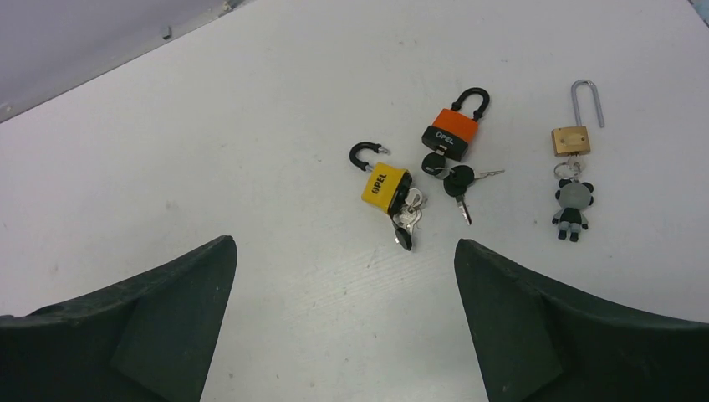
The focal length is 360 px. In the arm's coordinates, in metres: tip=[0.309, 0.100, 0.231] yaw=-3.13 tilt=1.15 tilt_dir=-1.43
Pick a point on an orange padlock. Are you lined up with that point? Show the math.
Orange padlock: at (449, 134)
Going straight down, the gripper lands at: (409, 275)
Gap right in the picture ≈ 0.048 m
Gap up in the picture ≈ 0.138 m
Picture right, in the arm's axes = (cos(yaw), sin(yaw)) = (cos(-3.13), sin(-3.13)) = (-1.000, -0.012)
Picture up, in the arm's axes = (-sin(yaw), cos(yaw)) = (0.012, -1.000)
Move = gap right · picture right + gap up · picture up = 0.048 · (-1.000, -0.012) + 0.138 · (0.012, -1.000) = (-0.046, -0.139) m
New position = tip + move = (0.309, 0.100) + (-0.046, -0.139) = (0.263, -0.039) m
Distance to move = √((-0.046)² + (-0.139)²) = 0.146 m
Lined up (within 0.02 m)? 0.146 ≥ 0.02, so no
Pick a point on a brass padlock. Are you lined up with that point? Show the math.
Brass padlock: at (569, 137)
Going straight down, the gripper lands at: (409, 275)
Gap right in the picture ≈ 0.160 m
Gap up in the picture ≈ 0.127 m
Picture right, in the arm's axes = (cos(yaw), sin(yaw)) = (cos(-3.13), sin(-3.13)) = (-1.000, -0.012)
Picture up, in the arm's axes = (-sin(yaw), cos(yaw)) = (0.012, -1.000)
Move = gap right · picture right + gap up · picture up = 0.160 · (-1.000, -0.012) + 0.127 · (0.012, -1.000) = (-0.158, -0.129) m
New position = tip + move = (0.309, 0.100) + (-0.158, -0.129) = (0.151, -0.029) m
Distance to move = √((-0.158)² + (-0.129)²) = 0.204 m
Lined up (within 0.02 m)? 0.204 ≥ 0.02, so no
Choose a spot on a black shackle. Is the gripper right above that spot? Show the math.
Black shackle: at (473, 91)
Going straight down, the gripper lands at: (409, 275)
Gap right in the picture ≈ 0.077 m
Gap up in the picture ≈ 0.194 m
Picture right, in the arm's axes = (cos(yaw), sin(yaw)) = (cos(-3.13), sin(-3.13)) = (-1.000, -0.012)
Picture up, in the arm's axes = (-sin(yaw), cos(yaw)) = (0.012, -1.000)
Move = gap right · picture right + gap up · picture up = 0.077 · (-1.000, -0.012) + 0.194 · (0.012, -1.000) = (-0.075, -0.195) m
New position = tip + move = (0.309, 0.100) + (-0.075, -0.195) = (0.234, -0.095) m
Distance to move = √((-0.075)² + (-0.195)²) = 0.209 m
Lined up (within 0.02 m)? 0.209 ≥ 0.02, so no
